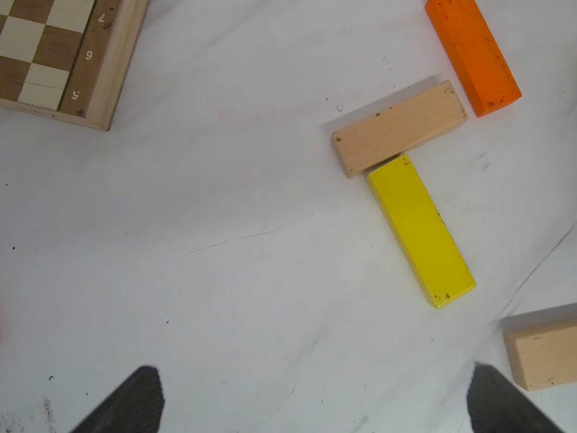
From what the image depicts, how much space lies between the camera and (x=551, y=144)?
9.41 inches

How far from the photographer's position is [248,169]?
252 mm

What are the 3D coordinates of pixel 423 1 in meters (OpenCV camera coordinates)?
(0.101, -0.151, 0.255)

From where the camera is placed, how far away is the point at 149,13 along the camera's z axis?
0.878 feet

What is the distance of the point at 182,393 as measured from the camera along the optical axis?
24.3 centimetres

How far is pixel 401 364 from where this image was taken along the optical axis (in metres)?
0.235

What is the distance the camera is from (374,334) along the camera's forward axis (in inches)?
9.34

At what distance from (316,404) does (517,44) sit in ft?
0.888

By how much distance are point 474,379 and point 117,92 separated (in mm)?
263

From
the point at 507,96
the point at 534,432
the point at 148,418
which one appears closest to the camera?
the point at 534,432

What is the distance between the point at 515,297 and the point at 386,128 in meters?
0.133

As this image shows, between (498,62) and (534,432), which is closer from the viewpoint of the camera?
(534,432)

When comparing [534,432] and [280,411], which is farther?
[280,411]

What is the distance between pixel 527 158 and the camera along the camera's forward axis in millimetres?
240

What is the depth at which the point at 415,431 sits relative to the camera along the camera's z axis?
231 mm

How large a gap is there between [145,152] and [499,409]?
24.2cm

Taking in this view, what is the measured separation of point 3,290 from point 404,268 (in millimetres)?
259

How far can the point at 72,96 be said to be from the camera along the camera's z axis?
0.233 m

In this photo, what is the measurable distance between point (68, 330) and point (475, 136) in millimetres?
294

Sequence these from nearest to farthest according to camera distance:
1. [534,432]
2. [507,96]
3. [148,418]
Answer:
[534,432] < [148,418] < [507,96]

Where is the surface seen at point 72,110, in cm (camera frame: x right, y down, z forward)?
(-13.2, -6.2, 23.2)

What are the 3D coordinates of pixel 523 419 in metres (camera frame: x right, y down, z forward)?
(0.048, 0.038, 0.074)
